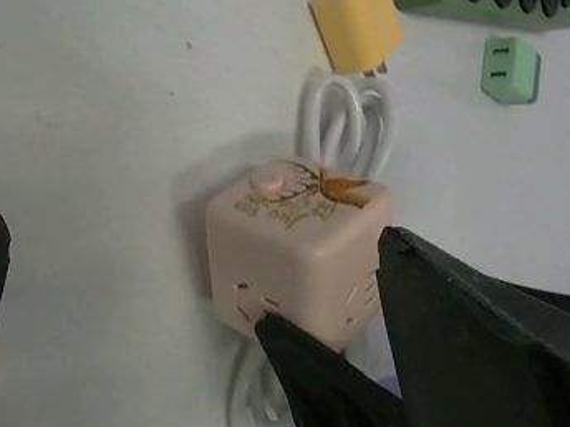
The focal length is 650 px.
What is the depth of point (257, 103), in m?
0.312
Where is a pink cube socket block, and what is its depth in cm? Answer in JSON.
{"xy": [294, 230], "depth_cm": 22.9}
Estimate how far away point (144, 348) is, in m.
0.269
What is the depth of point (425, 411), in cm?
11.5
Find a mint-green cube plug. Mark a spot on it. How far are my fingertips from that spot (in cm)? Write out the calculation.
Where the fingertips would meet: pixel (190, 238), depth ≈ 14.9 cm
Mint-green cube plug: pixel (511, 73), depth ≈ 47.1 cm
Ahead = object depth - fingertip depth = 47.1 - 14.9 = 32.2 cm
Right of the fingertips ≈ 22.1 cm
Down from the fingertips ≈ -8.2 cm
Straight-line distance = sqrt(ahead^2 + right^2 + down^2) = sqrt(32.2^2 + 22.1^2 + (-8.2)^2) = 39.9 cm
